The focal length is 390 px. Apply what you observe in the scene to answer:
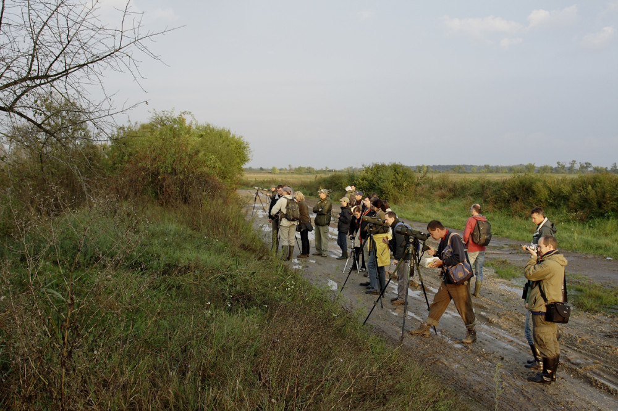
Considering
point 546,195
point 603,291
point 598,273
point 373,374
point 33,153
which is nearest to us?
point 373,374

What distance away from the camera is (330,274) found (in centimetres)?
1008

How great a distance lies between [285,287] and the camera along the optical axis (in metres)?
6.64

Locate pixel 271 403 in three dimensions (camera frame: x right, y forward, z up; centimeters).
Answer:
(-30, 313, -158)

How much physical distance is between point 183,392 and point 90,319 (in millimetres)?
1433

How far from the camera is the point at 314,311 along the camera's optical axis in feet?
18.6

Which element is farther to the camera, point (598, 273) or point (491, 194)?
point (491, 194)

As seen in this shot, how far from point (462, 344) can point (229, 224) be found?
638 centimetres

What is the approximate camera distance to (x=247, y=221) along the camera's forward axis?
13.8 meters

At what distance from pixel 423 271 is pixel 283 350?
26.0 ft

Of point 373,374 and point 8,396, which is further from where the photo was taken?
point 373,374

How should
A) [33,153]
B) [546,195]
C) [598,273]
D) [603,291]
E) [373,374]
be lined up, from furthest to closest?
1. [546,195]
2. [598,273]
3. [603,291]
4. [33,153]
5. [373,374]

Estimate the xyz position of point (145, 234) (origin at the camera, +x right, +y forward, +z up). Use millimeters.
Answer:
(-3105, 7477, -558)

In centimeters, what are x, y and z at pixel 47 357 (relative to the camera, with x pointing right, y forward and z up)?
(-208, 314, -122)

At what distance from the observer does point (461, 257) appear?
6.16m

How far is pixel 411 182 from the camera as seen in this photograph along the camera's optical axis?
30344mm

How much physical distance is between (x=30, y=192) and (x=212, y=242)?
3537 millimetres

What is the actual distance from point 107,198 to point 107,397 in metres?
3.79

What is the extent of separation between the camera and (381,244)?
843cm

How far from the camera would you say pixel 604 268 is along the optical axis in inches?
453

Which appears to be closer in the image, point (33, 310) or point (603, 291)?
point (33, 310)

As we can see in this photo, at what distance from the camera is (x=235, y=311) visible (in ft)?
17.4

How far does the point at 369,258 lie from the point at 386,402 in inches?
203
